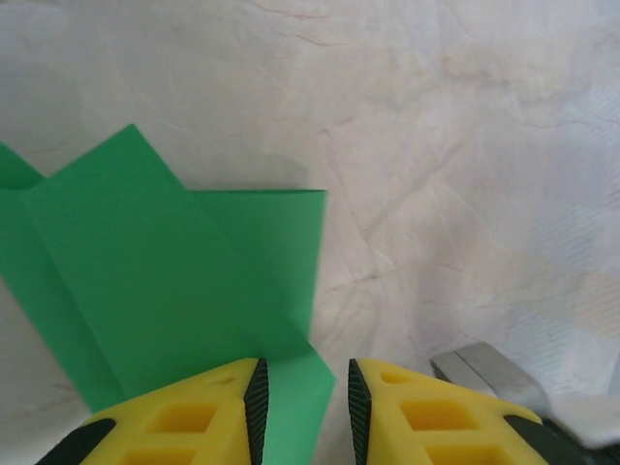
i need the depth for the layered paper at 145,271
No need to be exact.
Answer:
0.08 m.
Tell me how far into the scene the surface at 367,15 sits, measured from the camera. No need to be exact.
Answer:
0.11 m.
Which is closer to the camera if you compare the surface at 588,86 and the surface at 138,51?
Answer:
The surface at 138,51.
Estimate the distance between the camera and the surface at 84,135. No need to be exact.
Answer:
0.08 m.
